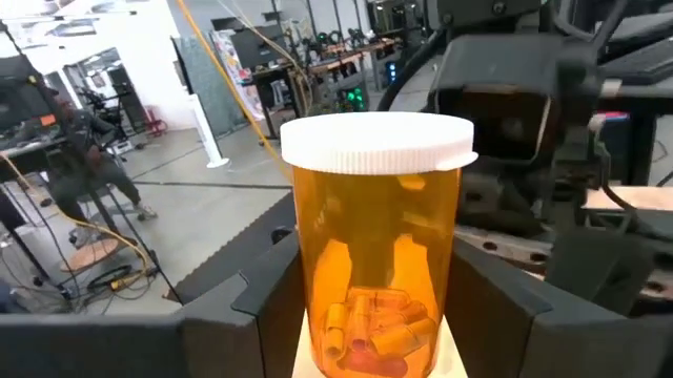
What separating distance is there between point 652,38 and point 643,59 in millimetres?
217

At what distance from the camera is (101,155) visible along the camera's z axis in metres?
2.554

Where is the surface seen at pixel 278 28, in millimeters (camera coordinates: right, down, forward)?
(-756, -2032, 4205)

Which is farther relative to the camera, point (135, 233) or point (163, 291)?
point (135, 233)

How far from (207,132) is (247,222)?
2.122 m

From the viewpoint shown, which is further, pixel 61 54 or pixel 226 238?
pixel 61 54

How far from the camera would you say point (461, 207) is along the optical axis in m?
0.167

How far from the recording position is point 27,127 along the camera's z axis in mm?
2078

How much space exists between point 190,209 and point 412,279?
11.459 ft

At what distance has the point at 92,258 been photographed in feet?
7.738

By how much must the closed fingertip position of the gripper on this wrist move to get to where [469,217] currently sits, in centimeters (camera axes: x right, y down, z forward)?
(5.5, -0.6, 5.9)

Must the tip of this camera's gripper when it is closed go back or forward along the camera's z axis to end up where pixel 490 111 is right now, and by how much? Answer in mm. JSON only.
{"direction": "forward", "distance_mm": 29}

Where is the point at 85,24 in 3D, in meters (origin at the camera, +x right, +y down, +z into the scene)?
(-3.911, -2.592, 5.194)

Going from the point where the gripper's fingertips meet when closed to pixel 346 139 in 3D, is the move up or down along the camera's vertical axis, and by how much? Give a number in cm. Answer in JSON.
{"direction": "up", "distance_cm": 3.0}

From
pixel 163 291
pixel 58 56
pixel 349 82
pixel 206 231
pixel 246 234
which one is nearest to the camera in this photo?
pixel 163 291

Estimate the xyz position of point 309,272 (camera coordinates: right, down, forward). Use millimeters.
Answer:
(-7, 20, 86)

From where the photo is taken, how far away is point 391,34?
208.15 inches

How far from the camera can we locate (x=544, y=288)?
67mm

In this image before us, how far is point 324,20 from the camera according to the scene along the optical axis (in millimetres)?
5083

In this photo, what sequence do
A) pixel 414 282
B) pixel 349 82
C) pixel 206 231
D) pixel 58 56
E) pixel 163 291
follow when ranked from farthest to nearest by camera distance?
pixel 58 56, pixel 349 82, pixel 206 231, pixel 163 291, pixel 414 282

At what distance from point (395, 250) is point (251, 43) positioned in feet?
15.185

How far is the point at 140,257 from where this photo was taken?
2.460 metres

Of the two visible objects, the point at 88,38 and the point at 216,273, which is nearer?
the point at 216,273

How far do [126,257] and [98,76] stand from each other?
4264mm

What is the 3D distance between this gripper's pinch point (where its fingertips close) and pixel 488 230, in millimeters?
87

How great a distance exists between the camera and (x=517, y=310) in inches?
2.43

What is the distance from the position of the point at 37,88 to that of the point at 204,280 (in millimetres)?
1516
